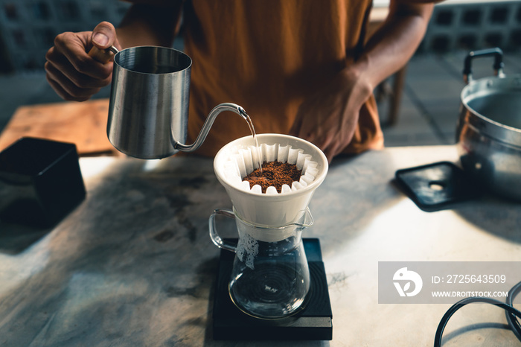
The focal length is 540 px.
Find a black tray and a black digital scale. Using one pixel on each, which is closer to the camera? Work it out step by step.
Black tray: at (437, 185), depth ~ 75.3 cm
Black digital scale: at (281, 328), depth ~ 53.9 cm
Depths: 53.9 < 75.3
Closer: black digital scale
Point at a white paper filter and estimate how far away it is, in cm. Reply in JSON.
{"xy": [268, 155], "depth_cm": 57.4}
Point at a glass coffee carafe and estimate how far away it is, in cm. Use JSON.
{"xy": [266, 266], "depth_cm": 57.9}
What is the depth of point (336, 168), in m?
0.807
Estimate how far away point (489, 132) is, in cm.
67.7
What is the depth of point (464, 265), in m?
0.629
